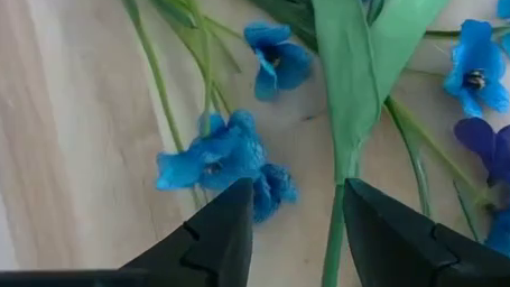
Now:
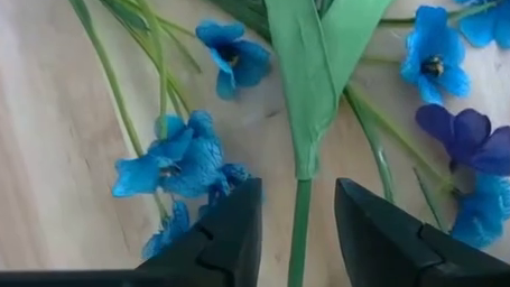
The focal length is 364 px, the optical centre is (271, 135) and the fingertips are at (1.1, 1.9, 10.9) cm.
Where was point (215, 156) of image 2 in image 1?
[258, 155]
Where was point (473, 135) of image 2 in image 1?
out of view
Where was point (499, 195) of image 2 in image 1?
out of view
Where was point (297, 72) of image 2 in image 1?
[342, 77]
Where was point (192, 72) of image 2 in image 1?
[232, 72]
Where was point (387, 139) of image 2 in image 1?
[425, 150]
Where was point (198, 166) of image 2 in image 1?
[240, 164]
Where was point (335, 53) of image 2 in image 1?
[380, 61]
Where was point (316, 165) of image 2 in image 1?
[356, 171]
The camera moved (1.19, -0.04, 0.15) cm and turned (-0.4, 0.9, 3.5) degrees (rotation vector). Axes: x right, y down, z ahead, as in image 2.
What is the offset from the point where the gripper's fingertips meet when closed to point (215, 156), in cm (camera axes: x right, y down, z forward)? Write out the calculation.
Match in image 1: (258, 155)
Lens distortion: small
Without the rotation = (258, 155) rotated by (0.4, -0.9, -3.5) degrees = (253, 153)
Disparity in x = 253 - 215 = 38 px
Pixels from centre = 253 - 271 = -18 px
Depth = (focal length * move right - pixels from centre * move ahead) / disparity = (364 * 1.19 - (-18) * 0.15) / 38 = (433.16 - (-2.7)) / 38 = 435.86 / 38 = 11.5 cm
Right of the camera = (x - centre x) * depth / focal length = (215 - 271) * 11.5 / 364 = -1.8 cm
Down from the camera = (y - centre y) * depth / focal length = (156 - 135) * 11.5 / 364 = 0.7 cm
From the fingertips = (right, down, depth) - fingertips = (-1.8, 0.7, 11.5) - (1.1, 1.9, 10.9) = (-2.9, -1.2, 0.6) cm
Is that point where the fingertips would close? maybe
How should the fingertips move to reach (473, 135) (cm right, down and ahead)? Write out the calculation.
Match in image 1: out of view, so can't triangulate
Estimated depth ~ 11.8 cm
Right of the camera = (x - centre x) * depth / focal length = (473 - 271) * 11.8 / 364 = 6.5 cm
Down from the camera = (y - centre y) * depth / focal length = (135 - 135) * 11.8 / 364 = 0.0 cm
From the fingertips = (right, down, depth) - fingertips = (6.5, 0.0, 11.8) - (1.1, 1.9, 10.9) = (5.4, -1.9, 0.9) cm
Is that point where the fingertips would close? no
